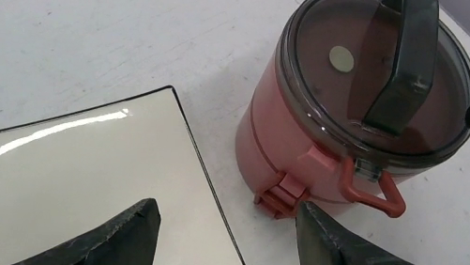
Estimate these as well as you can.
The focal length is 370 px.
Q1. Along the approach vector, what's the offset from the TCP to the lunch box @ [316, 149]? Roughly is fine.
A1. 7 centimeters.

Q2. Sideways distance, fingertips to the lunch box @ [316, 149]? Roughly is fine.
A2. 5 centimeters to the right.

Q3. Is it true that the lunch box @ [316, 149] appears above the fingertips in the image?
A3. Yes.

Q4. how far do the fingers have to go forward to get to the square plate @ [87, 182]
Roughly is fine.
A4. 11 centimeters.

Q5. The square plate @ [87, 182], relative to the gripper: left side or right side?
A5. Left.

